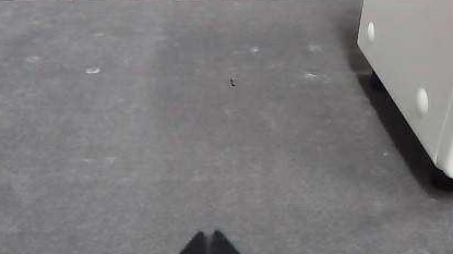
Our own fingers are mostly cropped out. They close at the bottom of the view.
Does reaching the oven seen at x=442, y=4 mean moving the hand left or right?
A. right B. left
A

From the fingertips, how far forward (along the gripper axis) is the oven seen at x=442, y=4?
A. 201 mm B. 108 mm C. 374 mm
A

